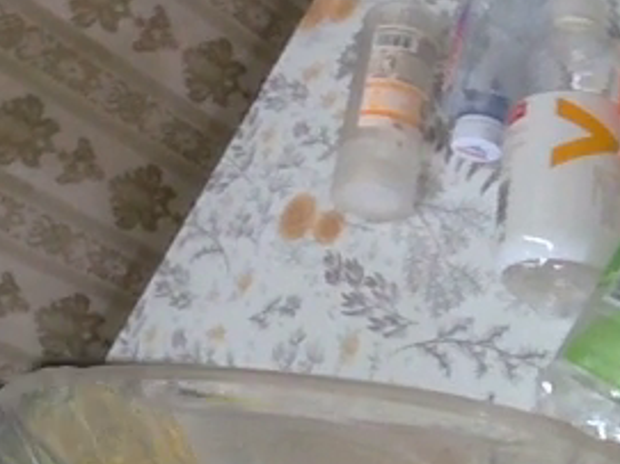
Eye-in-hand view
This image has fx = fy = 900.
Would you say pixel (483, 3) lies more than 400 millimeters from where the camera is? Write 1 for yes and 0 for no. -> 1
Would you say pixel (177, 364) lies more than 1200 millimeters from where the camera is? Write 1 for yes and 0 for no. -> 0
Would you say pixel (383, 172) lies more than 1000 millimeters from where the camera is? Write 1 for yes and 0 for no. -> 0
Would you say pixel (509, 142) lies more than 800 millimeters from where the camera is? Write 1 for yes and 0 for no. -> 0
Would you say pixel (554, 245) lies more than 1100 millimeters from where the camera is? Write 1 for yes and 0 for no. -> 0
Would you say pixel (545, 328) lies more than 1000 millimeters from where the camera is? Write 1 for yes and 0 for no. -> 0
